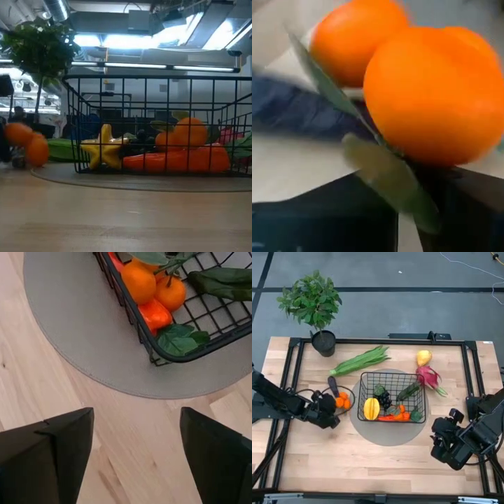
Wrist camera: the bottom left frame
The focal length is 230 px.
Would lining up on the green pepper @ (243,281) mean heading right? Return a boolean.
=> true
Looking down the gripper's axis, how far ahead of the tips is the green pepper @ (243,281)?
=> Approx. 7.7 inches.
